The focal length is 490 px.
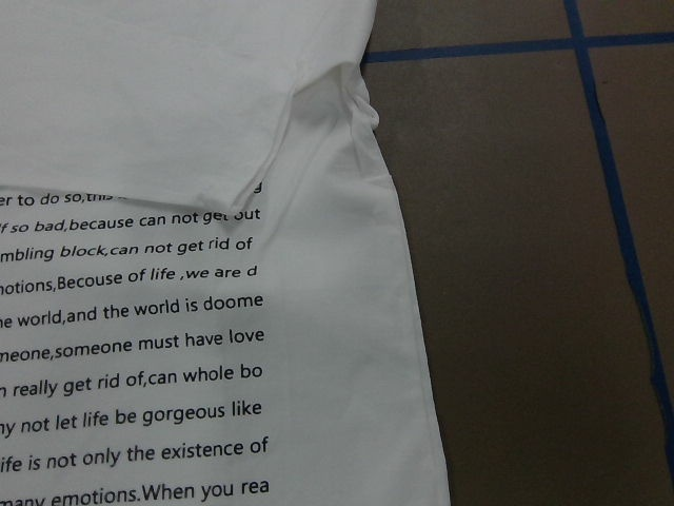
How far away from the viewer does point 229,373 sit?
1.017ft

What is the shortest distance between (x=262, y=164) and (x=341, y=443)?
0.198 metres

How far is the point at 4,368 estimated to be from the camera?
0.312 m

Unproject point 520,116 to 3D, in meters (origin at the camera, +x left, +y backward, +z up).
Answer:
(-0.136, -0.363, 0.101)

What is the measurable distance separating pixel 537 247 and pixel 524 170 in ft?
0.191

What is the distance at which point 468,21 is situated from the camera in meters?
0.391

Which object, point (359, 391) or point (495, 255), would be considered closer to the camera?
point (359, 391)

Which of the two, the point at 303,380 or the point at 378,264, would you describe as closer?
the point at 303,380

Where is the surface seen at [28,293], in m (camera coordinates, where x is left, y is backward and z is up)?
(0.208, -0.327, -0.028)

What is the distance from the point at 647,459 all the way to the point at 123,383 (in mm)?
324

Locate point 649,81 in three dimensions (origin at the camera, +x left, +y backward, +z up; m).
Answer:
(-0.236, -0.368, 0.129)

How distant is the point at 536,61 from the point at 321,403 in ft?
0.988

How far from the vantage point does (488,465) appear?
0.291 metres

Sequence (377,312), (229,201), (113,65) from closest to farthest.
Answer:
(377,312)
(229,201)
(113,65)

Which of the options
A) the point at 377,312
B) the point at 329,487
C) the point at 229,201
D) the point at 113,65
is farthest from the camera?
the point at 113,65

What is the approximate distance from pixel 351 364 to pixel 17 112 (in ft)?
1.046

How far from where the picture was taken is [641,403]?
29.9 centimetres

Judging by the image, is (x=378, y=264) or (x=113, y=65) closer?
(x=378, y=264)

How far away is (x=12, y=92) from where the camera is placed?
38.0cm

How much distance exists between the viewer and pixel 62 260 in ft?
1.088

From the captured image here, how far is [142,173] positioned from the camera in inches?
13.76

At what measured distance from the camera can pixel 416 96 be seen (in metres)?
0.372

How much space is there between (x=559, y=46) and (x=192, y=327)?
34.6 cm
